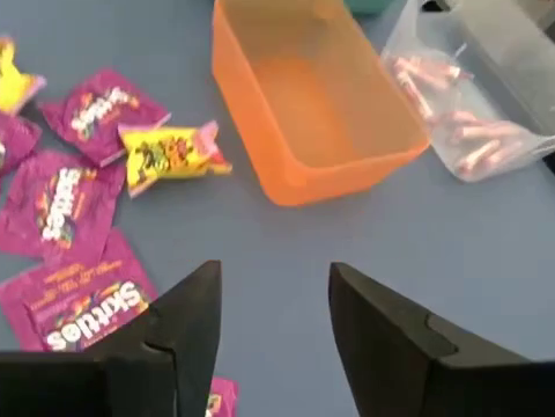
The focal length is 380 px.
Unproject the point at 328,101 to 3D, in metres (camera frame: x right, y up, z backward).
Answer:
(0.050, 0.106, -0.379)

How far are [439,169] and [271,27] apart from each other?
21.7cm

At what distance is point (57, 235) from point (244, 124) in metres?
0.164

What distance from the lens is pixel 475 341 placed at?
0.221ft

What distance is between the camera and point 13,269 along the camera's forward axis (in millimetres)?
219

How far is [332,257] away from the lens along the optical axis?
11.83 inches

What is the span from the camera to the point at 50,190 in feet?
0.809

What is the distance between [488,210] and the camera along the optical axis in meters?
0.385

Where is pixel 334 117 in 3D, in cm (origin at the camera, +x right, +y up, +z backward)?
(5.5, 8.9, -37.4)

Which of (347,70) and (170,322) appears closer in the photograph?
(170,322)

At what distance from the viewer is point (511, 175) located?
1.392 feet

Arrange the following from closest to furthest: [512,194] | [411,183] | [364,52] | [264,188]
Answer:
[264,188] → [364,52] → [411,183] → [512,194]

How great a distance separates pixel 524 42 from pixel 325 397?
0.424 m

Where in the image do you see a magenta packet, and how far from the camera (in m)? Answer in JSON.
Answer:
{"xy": [75, 307], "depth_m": 0.219}

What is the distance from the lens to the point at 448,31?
1.519 ft

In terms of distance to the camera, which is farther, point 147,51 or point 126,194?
point 147,51

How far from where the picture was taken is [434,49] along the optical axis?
1.568ft

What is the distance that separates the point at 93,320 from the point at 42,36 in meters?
0.253
